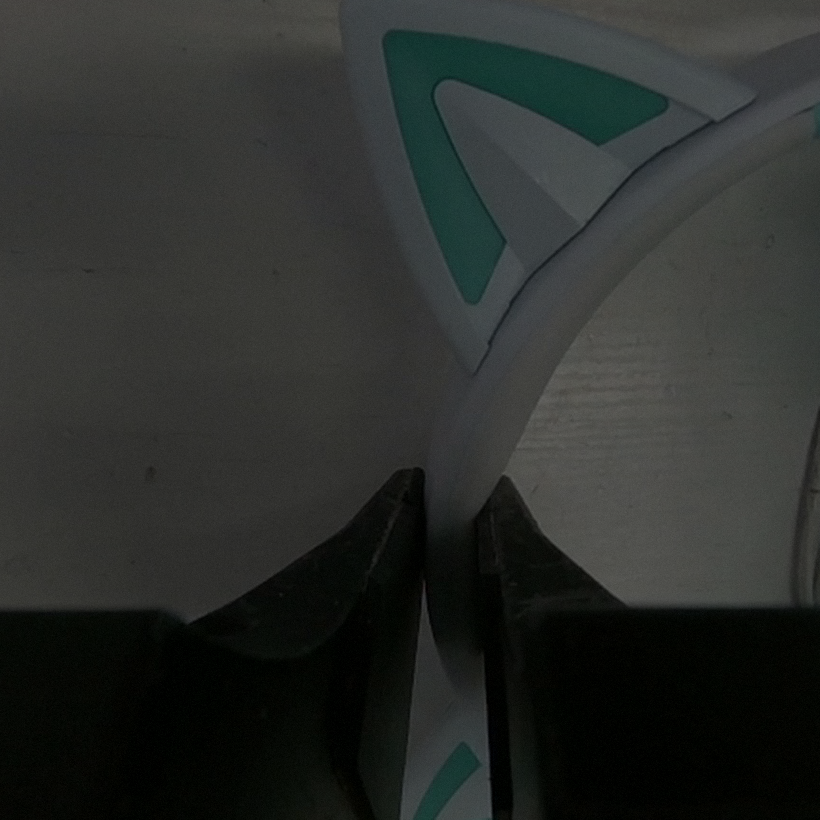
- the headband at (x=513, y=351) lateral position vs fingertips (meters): right: 0.01
